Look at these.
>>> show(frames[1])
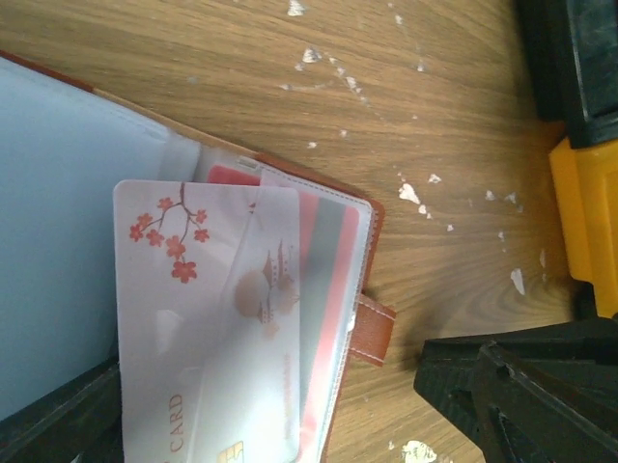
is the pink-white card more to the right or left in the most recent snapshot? Left.
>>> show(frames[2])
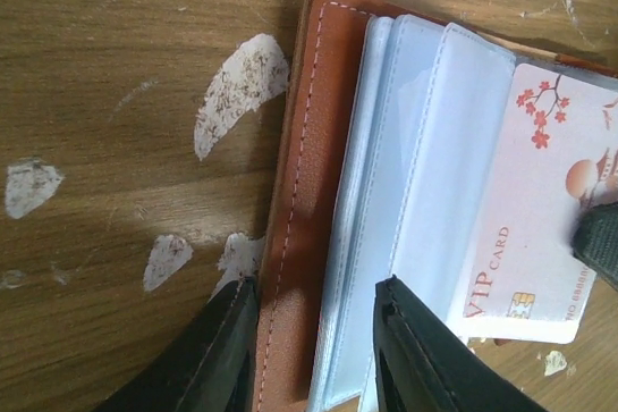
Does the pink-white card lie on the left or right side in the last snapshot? Right.
